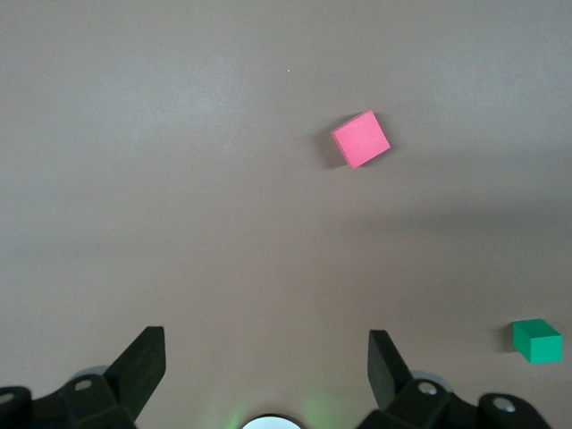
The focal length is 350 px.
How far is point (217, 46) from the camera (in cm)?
51.7
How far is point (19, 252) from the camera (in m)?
0.619
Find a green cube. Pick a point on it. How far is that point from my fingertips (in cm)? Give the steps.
Where the fingertips would meet: pixel (267, 349), depth: about 16.4 cm
Green cube: pixel (537, 340), depth: about 56.2 cm
Ahead = object depth - fingertip depth = 56.2 - 16.4 = 39.8 cm
Right of the fingertips: about 41.7 cm
Down from the fingertips: about 13.7 cm
Total distance = sqrt(ahead^2 + right^2 + down^2) = sqrt(39.8^2 + 41.7^2 + 13.7^2) = 59.3 cm
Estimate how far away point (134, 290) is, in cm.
62.8
